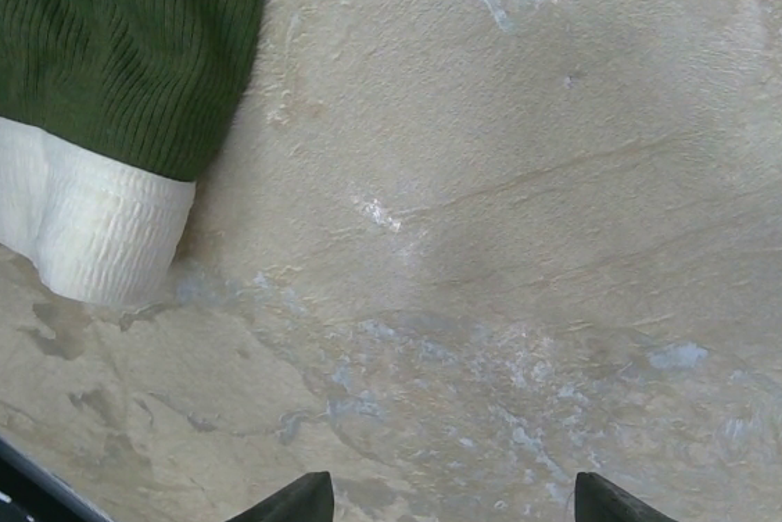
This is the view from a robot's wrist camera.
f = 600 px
The gripper's remaining advance to be level with the garment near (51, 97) is 6.5 cm.
The arm's lateral step to align the jaws with the garment is 9.8 cm left.
